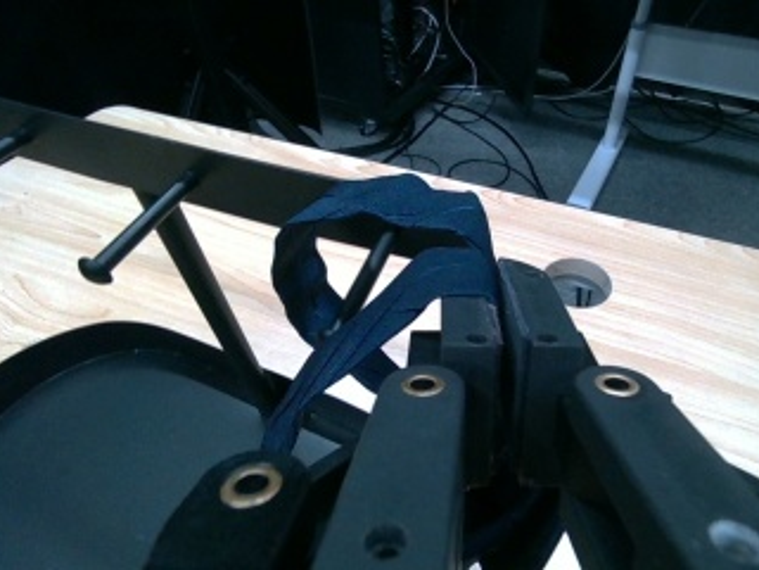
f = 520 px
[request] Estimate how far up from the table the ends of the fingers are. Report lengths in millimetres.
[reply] I'd estimate 182 mm.
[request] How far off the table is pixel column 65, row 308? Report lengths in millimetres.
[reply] It's 0 mm up.
